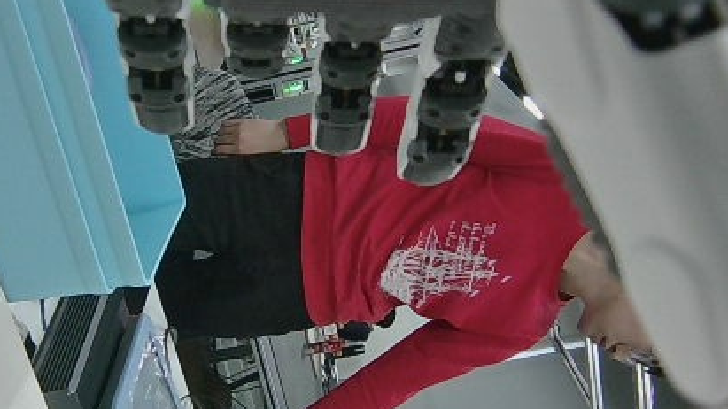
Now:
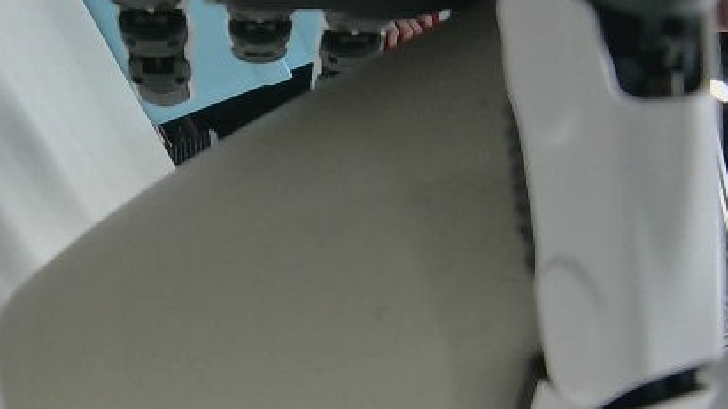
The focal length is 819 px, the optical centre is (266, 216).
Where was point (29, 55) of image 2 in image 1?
out of view
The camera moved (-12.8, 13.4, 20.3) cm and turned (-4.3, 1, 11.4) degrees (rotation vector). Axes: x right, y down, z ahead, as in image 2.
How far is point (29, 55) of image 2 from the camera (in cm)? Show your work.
In image 1: out of view, so can't triangulate
Depth ≈ 36.4 cm
